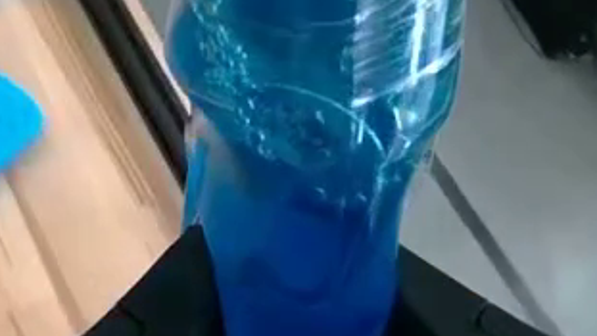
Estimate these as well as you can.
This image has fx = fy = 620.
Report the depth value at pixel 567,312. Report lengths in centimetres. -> 191.1
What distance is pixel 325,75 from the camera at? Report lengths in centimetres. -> 7.3
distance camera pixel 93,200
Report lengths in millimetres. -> 348
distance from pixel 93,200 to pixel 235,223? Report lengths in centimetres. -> 29.1
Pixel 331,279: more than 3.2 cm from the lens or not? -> Yep
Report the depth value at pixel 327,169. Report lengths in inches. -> 2.9
